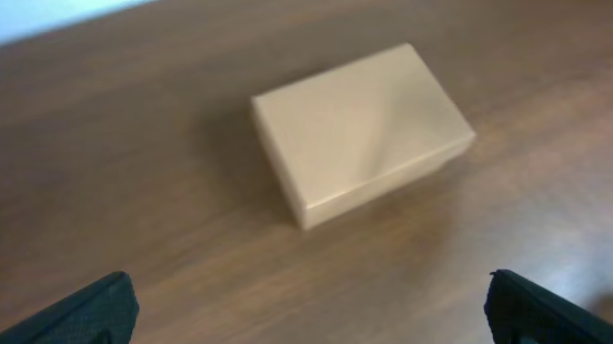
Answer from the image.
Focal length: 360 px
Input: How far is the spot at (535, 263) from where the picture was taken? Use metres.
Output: Approx. 0.421 meters
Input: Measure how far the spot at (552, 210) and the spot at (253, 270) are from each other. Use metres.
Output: Approx. 0.378 meters
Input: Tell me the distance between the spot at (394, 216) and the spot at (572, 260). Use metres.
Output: Approx. 0.218 meters
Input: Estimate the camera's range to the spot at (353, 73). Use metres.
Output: Approx. 0.397 meters
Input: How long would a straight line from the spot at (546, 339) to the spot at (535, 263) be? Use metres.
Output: Approx. 0.420 meters
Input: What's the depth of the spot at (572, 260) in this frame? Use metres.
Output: Approx. 0.423 meters
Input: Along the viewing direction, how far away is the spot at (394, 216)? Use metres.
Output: Approx. 0.440 meters
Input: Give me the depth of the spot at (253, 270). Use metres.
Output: Approx. 0.412 meters
